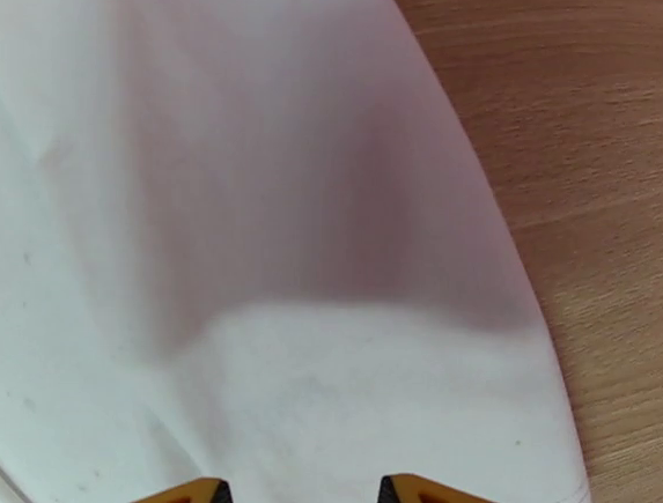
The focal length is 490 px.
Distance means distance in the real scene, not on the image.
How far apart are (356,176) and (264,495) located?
0.11 meters

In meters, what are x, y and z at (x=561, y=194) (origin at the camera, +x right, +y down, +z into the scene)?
(0.064, -0.016, 0.123)

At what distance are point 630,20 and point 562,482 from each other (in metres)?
0.16

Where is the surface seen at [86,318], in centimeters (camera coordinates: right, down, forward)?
(-7.5, 2.1, 13.4)

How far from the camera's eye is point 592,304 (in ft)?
0.43

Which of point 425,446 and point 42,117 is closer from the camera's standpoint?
point 42,117

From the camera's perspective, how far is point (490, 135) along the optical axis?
0.12 m

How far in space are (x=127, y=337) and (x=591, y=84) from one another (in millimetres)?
153

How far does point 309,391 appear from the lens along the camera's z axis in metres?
0.14

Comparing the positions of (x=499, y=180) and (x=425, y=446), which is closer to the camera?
(x=499, y=180)

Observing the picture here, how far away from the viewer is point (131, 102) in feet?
0.38

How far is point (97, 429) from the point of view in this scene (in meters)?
0.15

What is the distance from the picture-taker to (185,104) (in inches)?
4.63

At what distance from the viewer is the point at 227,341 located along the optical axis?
0.14 metres

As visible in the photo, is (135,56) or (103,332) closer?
(135,56)

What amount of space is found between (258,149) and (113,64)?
47mm

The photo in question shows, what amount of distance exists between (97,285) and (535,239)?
0.412 ft

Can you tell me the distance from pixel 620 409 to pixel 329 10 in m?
0.16

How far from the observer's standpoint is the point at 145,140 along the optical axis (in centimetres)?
12.0

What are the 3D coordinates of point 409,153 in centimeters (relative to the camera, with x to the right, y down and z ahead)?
(2.0, -2.5, 12.1)

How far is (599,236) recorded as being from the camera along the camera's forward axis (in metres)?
0.13
